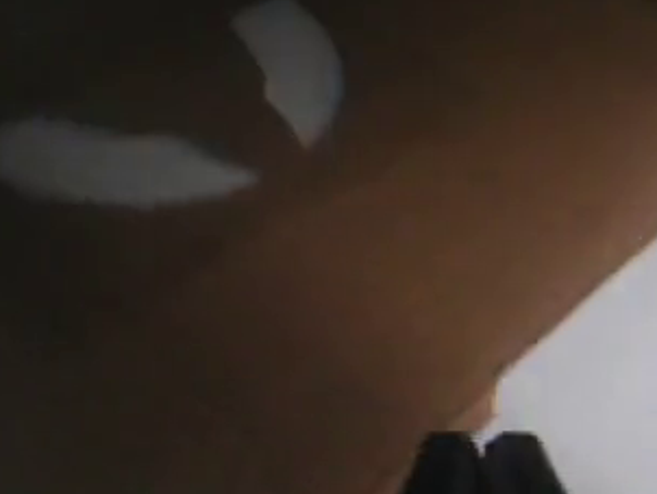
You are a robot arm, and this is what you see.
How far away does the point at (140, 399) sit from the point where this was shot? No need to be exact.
179 millimetres
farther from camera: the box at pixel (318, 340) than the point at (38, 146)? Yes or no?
no
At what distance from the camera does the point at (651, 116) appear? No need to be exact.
240 millimetres
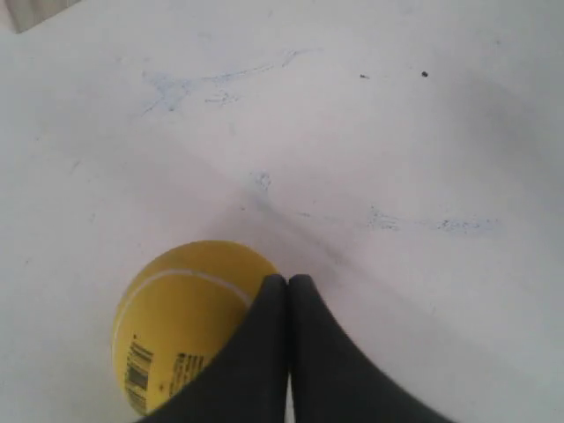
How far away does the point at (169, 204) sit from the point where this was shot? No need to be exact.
191 millimetres
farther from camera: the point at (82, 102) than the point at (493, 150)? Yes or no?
no
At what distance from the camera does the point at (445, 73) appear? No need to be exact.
271 millimetres
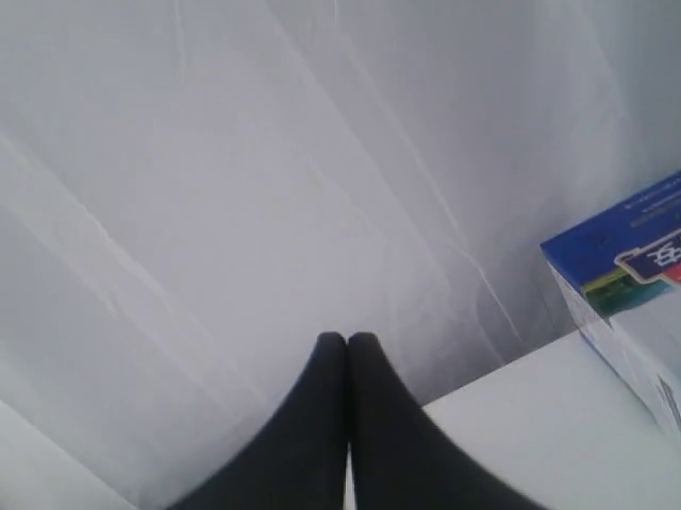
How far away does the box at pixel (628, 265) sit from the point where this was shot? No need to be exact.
505 millimetres
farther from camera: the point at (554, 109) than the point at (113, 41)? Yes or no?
yes
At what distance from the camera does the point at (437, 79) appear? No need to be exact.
529 millimetres
